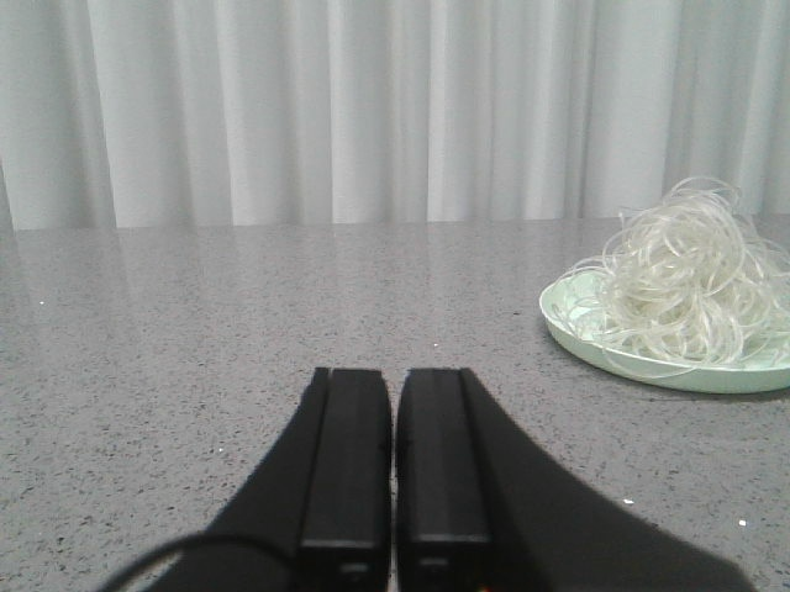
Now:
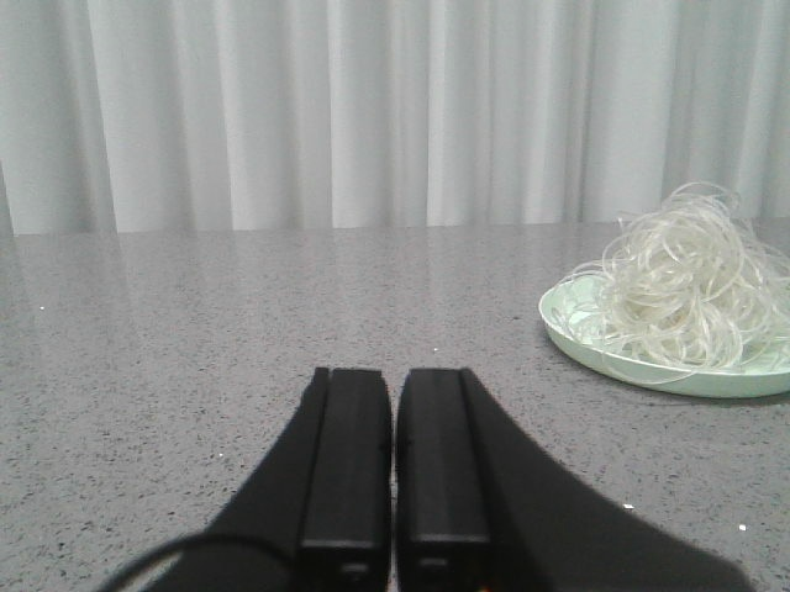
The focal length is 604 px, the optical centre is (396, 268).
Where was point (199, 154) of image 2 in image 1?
[199, 150]
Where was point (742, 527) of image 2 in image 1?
[742, 522]
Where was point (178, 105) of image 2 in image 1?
[178, 100]
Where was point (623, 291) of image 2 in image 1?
[624, 286]
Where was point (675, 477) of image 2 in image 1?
[676, 473]
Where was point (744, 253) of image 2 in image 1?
[745, 248]
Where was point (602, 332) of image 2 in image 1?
[603, 327]
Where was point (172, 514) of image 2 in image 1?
[171, 509]
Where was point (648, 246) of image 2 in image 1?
[649, 241]
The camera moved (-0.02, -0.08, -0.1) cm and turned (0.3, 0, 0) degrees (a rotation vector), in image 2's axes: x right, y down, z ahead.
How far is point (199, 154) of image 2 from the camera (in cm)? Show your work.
Match in image 1: (199, 150)
Lens distortion: small
With the camera's turn undone = (199, 150) rotated by (-0.3, 0, 0) degrees = (199, 153)
Parallax in y = 153 - 154 = -1 px, too small to triangulate
Depth by eye ≈ 78.2 cm
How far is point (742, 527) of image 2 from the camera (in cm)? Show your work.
Match in image 1: (742, 522)
Lens distortion: small
With the camera's turn undone = (742, 522) rotated by (-0.3, 0, 0) degrees = (743, 526)
Parallax in x = 743 - 742 = 1 px, too small to triangulate
Depth by eye ≈ 24.8 cm
